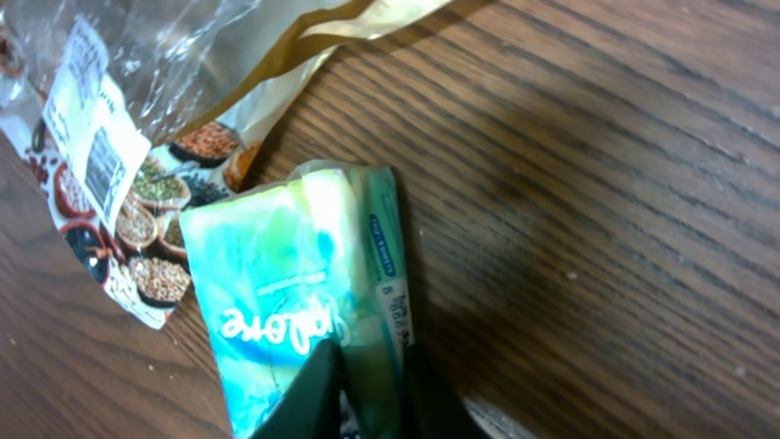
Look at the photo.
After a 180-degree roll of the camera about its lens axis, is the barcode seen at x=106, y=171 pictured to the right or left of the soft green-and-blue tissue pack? right
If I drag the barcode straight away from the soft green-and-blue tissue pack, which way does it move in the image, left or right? left
